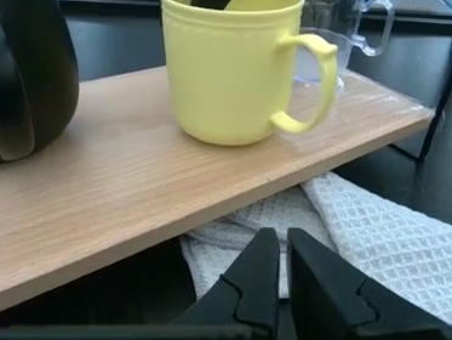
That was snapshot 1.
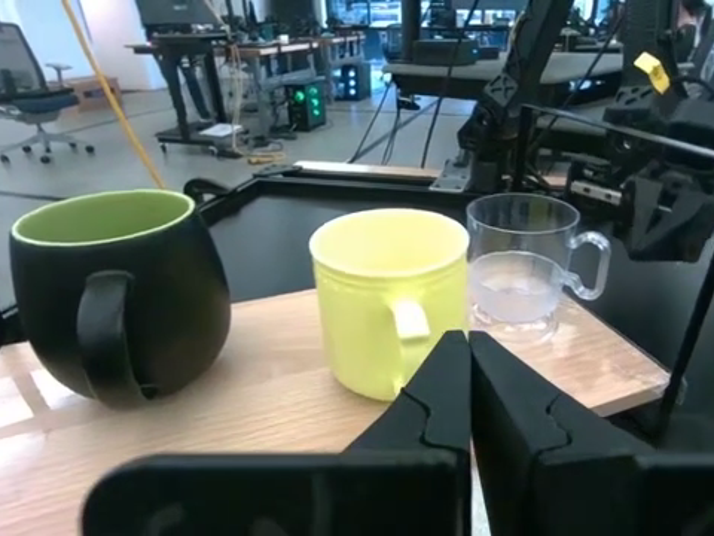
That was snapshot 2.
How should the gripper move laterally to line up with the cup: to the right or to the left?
Left.

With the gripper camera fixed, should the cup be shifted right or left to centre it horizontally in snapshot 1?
Left.

